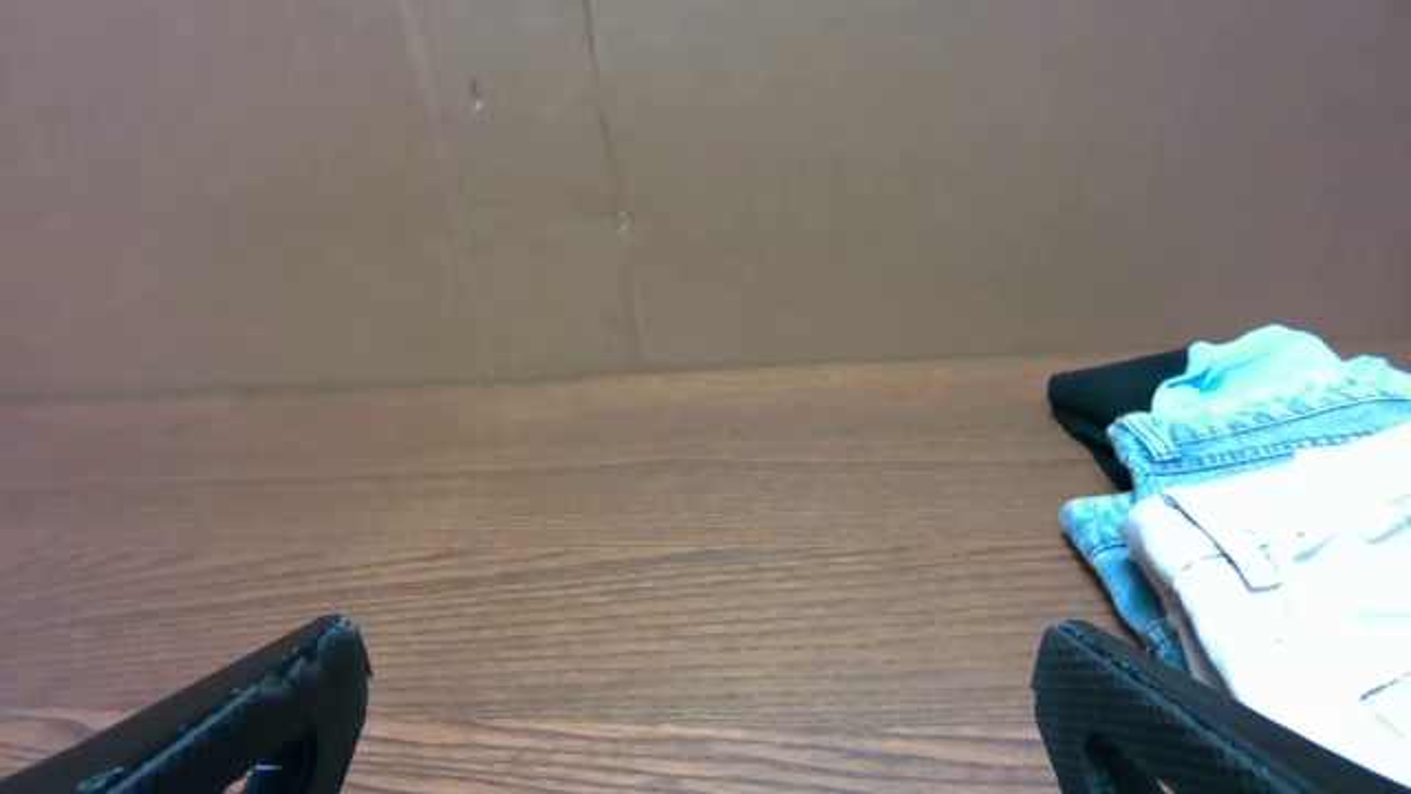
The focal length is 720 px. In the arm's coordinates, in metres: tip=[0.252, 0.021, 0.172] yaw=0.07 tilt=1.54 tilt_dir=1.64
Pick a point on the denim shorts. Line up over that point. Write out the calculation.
Denim shorts: pixel (1237, 437)
Spot straight below the gripper: below the picture
Gap right in the picture ≈ 0.264 m
Gap up in the picture ≈ 0.247 m
Picture right, in the arm's axes = (cos(yaw), sin(yaw)) = (cos(0.07), sin(0.07)) = (0.998, 0.070)
Picture up, in the arm's axes = (-sin(yaw), cos(yaw)) = (-0.070, 0.998)
Move = gap right · picture right + gap up · picture up = 0.264 · (0.998, 0.070) + 0.247 · (-0.070, 0.998) = (0.246, 0.265) m
Target = tip + move = (0.252, 0.021) + (0.246, 0.265) = (0.498, 0.286) m
Distance to move = √(0.246² + 0.265²) = 0.362 m
Lined up already (within 0.02 m)? 0.362 ≥ 0.02, so no
